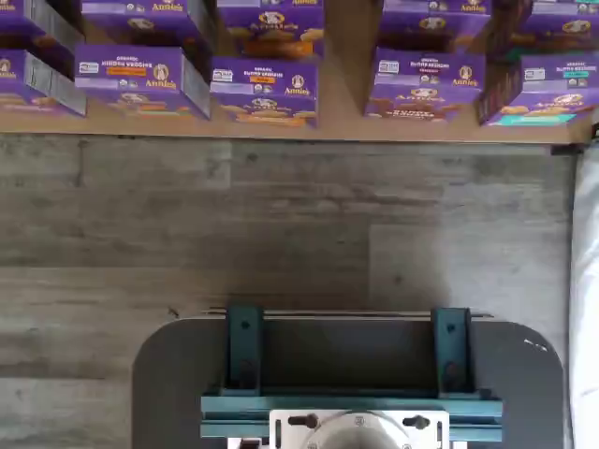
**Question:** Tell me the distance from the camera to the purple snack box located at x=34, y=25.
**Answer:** approx. 77.4 centimetres

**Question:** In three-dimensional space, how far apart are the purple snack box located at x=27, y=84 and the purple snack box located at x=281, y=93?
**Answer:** approx. 32.8 centimetres

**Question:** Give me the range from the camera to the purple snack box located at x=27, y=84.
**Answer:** approx. 73.3 centimetres

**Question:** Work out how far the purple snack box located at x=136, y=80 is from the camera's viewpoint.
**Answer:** approx. 71.7 centimetres

